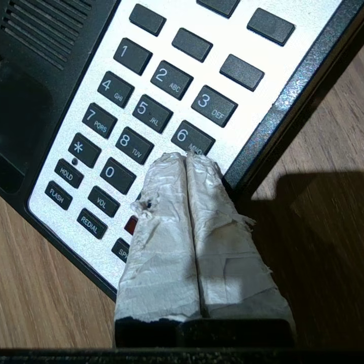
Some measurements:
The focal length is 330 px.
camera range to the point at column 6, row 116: 7 in
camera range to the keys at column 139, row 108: 5 in
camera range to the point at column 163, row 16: 5 in
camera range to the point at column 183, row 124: 5 in
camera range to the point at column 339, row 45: 5 in
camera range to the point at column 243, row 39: 5 in
